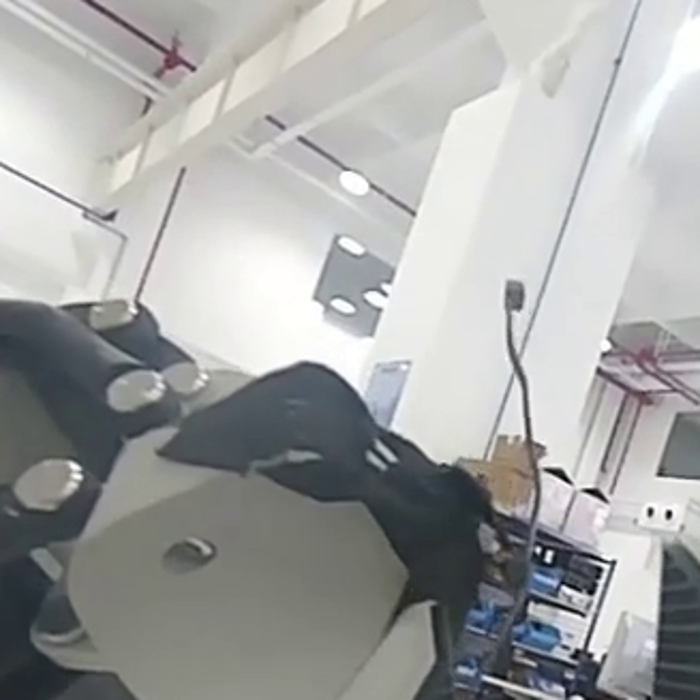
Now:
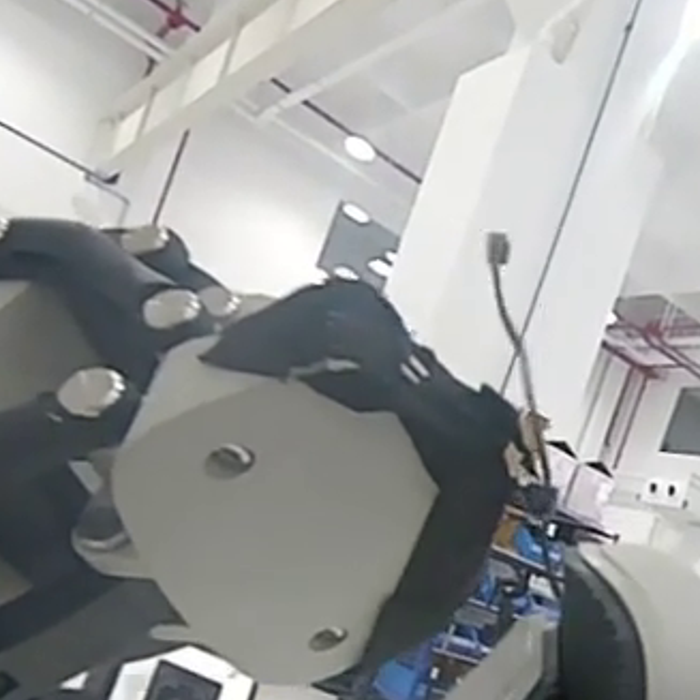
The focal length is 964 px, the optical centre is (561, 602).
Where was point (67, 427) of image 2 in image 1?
[23, 521]
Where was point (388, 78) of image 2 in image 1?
[381, 113]
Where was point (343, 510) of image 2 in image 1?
[309, 598]
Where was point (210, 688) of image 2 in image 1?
out of view
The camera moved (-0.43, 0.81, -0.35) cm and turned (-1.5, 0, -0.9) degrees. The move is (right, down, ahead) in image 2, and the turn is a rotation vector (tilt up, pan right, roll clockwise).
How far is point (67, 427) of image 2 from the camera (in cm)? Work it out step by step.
In image 1: (23, 521)
Lens distortion: too large to triangulate
Depth by eye ~ 12.0 cm
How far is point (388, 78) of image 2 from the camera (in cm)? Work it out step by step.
In image 1: (381, 113)
Lens distortion: too large to triangulate
Depth by eye ~ 670.0 cm
